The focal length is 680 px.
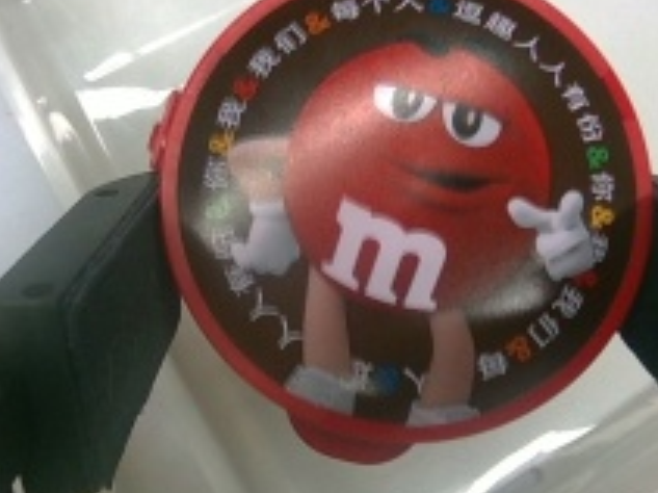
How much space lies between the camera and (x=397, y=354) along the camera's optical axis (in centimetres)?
8.8

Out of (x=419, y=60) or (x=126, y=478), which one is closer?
(x=419, y=60)

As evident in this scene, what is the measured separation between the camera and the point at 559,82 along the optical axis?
3.57 inches

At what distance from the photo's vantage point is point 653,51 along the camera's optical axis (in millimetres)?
177

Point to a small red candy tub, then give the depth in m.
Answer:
[400, 198], 0.090 m

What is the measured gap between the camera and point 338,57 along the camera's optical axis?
0.302 feet

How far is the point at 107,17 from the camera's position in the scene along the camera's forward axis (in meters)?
0.17

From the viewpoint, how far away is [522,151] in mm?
90

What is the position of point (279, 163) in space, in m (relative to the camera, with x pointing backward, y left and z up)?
(-0.092, 0.007, 0.011)

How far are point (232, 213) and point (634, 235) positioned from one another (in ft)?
0.18

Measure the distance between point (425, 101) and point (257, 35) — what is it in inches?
0.97

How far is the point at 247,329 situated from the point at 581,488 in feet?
0.37

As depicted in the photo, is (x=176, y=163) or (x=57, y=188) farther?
(x=57, y=188)

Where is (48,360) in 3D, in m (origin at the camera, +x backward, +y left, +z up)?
(-0.072, 0.029, -0.012)

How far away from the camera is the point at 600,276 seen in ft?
0.29

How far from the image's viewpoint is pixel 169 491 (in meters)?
0.16

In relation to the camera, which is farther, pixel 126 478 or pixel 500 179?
pixel 126 478
